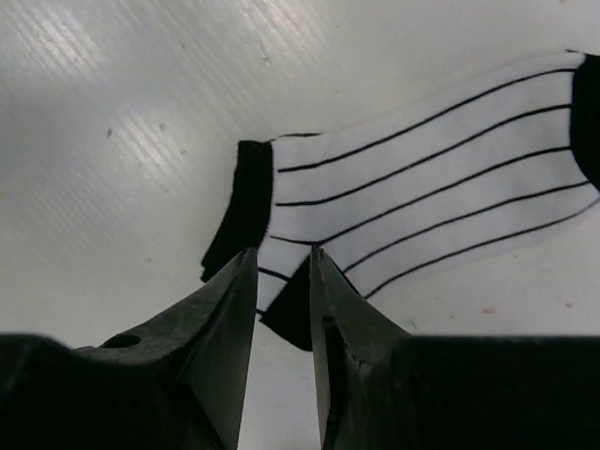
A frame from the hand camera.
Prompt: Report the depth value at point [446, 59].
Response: 0.194 metres.

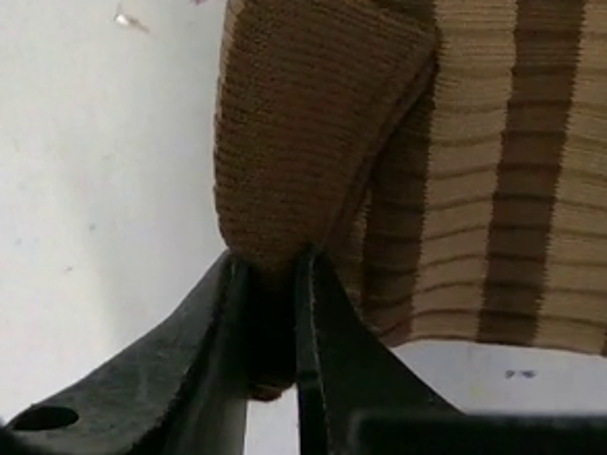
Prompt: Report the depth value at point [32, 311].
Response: 0.192 metres.

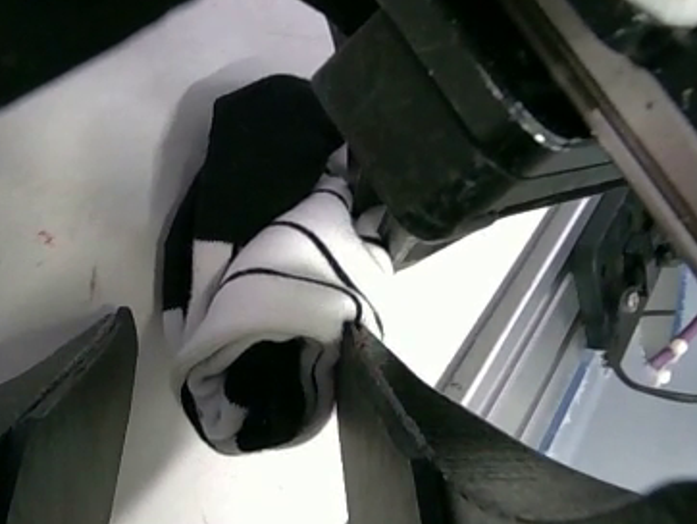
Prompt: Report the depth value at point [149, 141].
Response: 0.152 metres.

